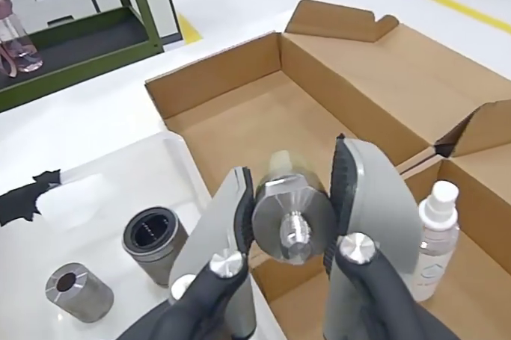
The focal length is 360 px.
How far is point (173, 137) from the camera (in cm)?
35.4
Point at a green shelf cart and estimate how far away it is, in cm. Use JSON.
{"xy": [74, 46], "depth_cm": 109.2}
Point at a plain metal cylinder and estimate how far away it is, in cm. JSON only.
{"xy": [78, 292], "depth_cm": 30.3}
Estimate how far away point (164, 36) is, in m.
2.048
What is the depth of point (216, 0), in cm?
232.1
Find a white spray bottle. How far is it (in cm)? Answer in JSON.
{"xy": [434, 244], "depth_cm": 24.7}
